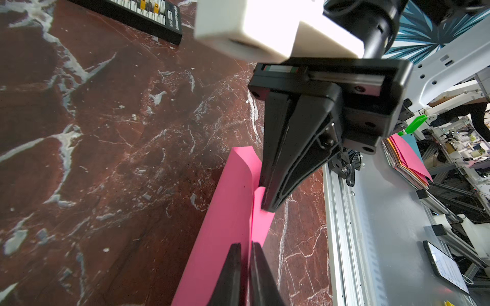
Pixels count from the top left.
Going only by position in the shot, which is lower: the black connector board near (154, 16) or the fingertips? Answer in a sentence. The fingertips are lower in the shot.
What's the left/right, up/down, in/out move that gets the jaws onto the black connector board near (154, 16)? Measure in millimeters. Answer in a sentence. Move the gripper 126 mm left, 139 mm up and 232 mm forward.
